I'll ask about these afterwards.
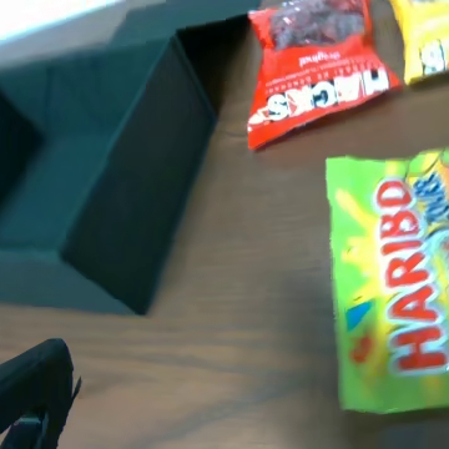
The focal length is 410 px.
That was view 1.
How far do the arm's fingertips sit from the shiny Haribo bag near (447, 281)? 12.5 cm
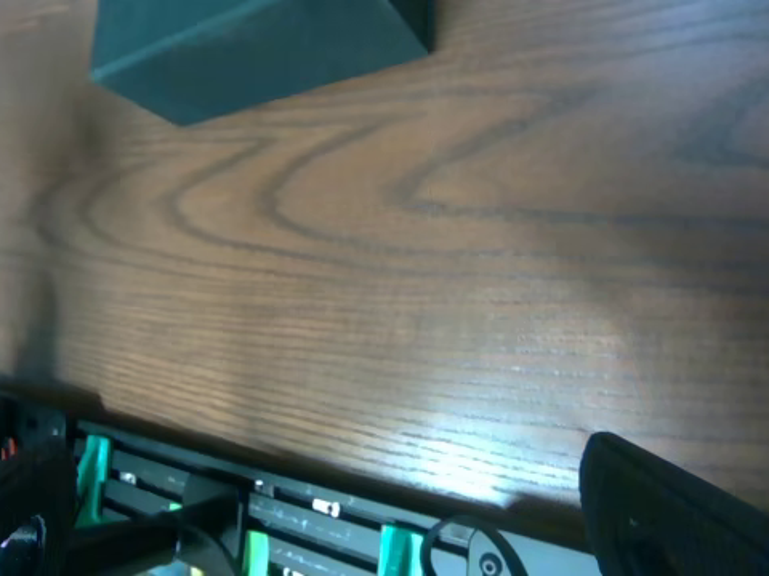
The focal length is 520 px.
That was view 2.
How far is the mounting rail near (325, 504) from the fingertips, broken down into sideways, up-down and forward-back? 0.2 cm right, 14.5 cm down, 12.7 cm forward
